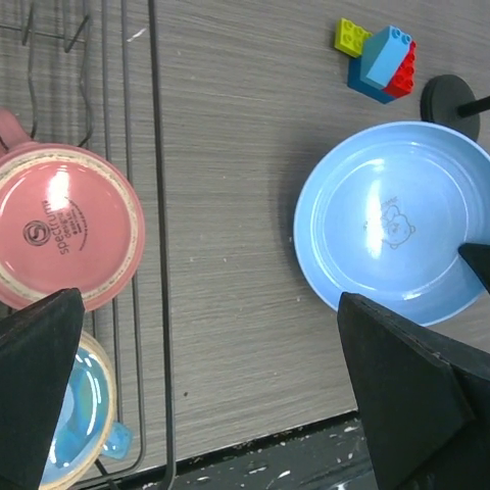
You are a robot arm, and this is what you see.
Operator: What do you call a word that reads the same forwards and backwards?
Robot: A word that reads the same in both directions is called a palindrome.
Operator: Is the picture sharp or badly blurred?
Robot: Fairly sharp, slightly soft
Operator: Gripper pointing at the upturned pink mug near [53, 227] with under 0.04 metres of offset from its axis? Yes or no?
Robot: no
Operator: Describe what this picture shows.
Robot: A robot gripper's dark fingers reach over a grey wood-grain surface with a blue plate, a few toy bricks, and a wire rack holding an upturned pink mug and a blue mug.
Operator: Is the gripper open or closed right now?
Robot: The gripper is open, with its two fingers spread wide apart.
